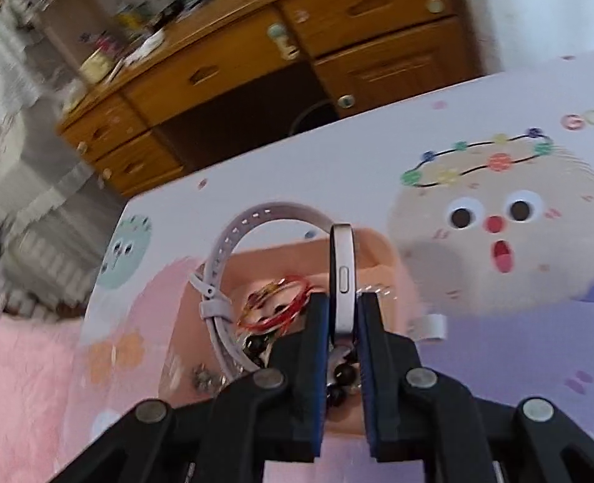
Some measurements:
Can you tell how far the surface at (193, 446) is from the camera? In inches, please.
Approx. 3 in
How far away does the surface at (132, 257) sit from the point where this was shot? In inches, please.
Approx. 18 in
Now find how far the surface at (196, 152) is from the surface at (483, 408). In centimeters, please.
Approx. 116 cm
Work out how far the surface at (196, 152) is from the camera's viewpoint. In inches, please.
Approx. 45 in
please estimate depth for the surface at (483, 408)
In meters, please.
Approx. 0.07 m
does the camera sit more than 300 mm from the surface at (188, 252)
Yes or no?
Yes
